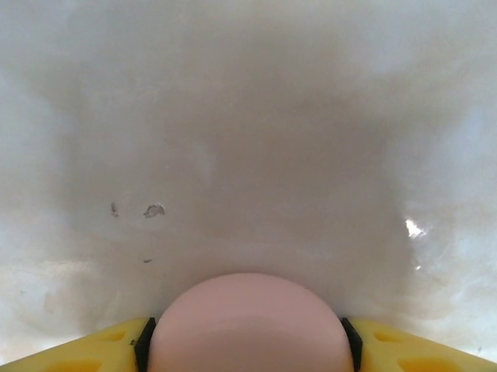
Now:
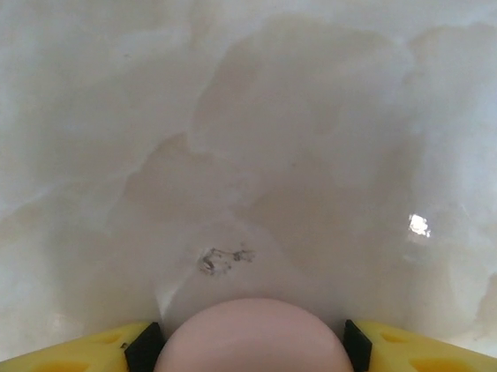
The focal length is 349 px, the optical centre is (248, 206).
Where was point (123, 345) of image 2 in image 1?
on the gripper
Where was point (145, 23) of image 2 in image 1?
out of view
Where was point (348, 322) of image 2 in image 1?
on the gripper
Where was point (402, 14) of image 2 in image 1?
out of view
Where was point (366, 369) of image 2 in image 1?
on the gripper
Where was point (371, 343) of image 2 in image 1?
on the gripper
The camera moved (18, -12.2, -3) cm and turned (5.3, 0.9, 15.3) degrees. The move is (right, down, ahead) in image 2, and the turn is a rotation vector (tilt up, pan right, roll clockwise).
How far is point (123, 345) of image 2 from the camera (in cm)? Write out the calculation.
Same point in image 1: it moves with the camera, so can't triangulate
Depth ≈ 7.5 cm
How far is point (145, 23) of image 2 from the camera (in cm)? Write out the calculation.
Same point in image 1: out of view, so can't triangulate
Depth ≈ 6.9 cm
